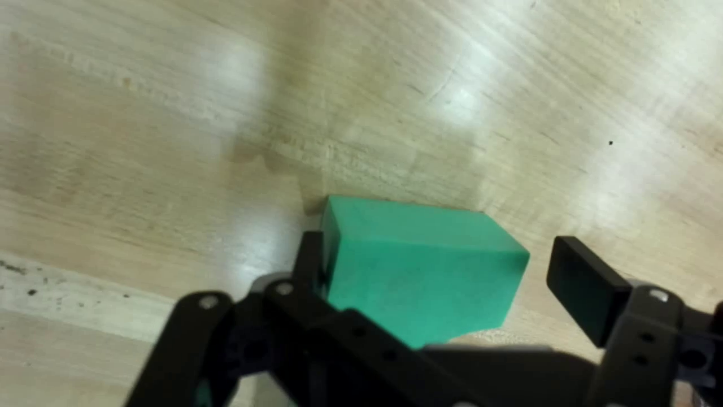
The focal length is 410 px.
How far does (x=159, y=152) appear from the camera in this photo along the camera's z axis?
0.154 m

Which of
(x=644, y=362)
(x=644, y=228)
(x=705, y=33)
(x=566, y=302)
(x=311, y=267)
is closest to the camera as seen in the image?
(x=644, y=362)

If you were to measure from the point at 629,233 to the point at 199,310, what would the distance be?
20.8 centimetres

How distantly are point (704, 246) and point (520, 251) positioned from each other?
0.145m

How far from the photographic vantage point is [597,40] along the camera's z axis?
0.550 feet

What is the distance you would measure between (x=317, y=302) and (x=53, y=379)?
157 mm

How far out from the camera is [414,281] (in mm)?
148

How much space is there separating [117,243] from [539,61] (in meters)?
0.184

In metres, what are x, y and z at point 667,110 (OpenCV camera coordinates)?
(0.138, -0.042, 0.186)

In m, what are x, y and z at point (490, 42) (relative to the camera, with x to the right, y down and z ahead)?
(0.049, -0.062, 0.160)

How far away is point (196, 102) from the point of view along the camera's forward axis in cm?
15.0

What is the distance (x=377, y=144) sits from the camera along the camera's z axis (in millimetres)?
168

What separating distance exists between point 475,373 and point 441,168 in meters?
0.105

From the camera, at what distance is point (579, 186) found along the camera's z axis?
0.195m

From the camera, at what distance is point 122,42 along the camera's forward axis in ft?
0.454

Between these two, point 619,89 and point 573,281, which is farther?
point 619,89

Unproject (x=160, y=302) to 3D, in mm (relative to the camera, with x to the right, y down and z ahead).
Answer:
(-87, 43, 180)

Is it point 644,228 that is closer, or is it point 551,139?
point 551,139

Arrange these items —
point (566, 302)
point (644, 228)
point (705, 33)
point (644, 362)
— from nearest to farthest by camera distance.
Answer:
point (644, 362), point (566, 302), point (705, 33), point (644, 228)

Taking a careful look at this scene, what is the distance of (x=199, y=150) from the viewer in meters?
0.157

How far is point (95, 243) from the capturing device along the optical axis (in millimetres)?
164

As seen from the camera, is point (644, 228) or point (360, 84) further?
point (644, 228)

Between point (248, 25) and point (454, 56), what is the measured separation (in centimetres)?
7.7
